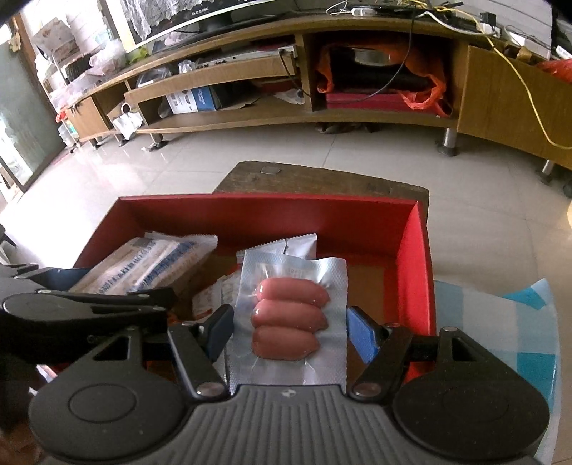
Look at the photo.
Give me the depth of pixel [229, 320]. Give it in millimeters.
I'd estimate 124mm.
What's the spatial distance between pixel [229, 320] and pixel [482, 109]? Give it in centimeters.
That's roughly 66.3cm.
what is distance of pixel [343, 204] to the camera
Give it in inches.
That's 7.0in.
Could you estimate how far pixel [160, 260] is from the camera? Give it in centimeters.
Estimated at 18.9cm.
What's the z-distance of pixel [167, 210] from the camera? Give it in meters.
The depth is 0.223m.
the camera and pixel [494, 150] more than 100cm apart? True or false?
false
